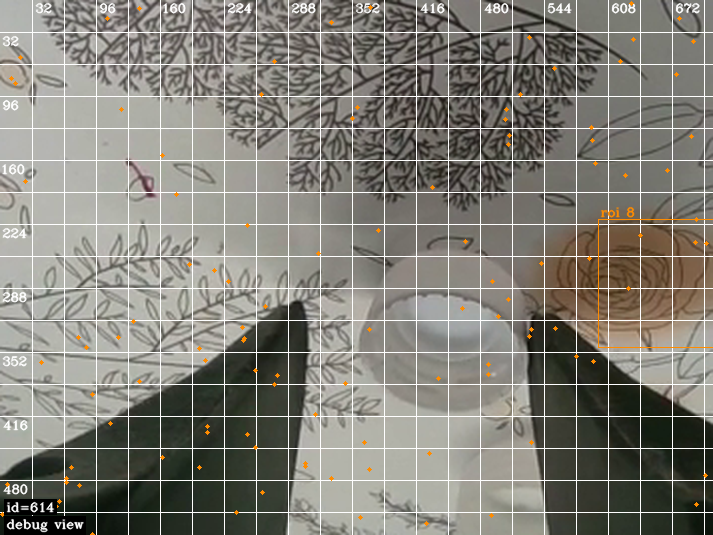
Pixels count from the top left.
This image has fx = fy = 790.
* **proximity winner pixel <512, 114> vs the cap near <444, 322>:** pixel <512, 114>
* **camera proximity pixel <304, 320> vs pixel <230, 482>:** pixel <230, 482>
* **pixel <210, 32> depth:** 130 millimeters
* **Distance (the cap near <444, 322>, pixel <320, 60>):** 53 millimeters
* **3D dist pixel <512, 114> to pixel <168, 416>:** 72 millimeters
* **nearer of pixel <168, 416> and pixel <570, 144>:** pixel <168, 416>
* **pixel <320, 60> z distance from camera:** 129 millimeters
